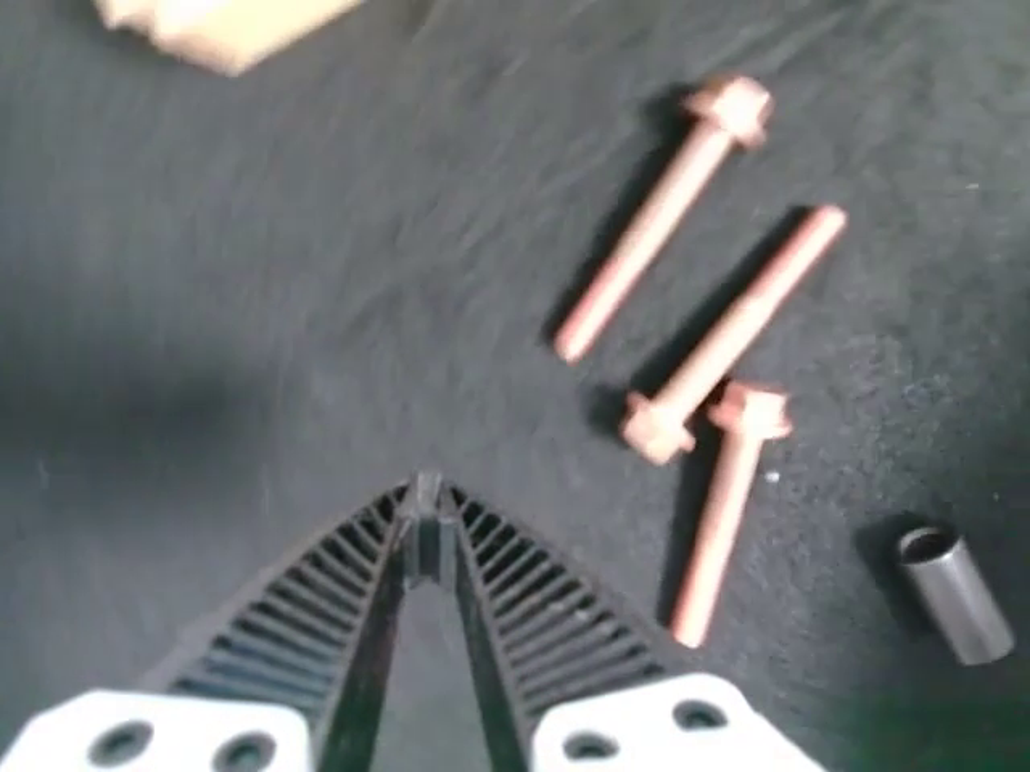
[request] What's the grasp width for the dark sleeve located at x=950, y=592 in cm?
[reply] about 1.8 centimetres
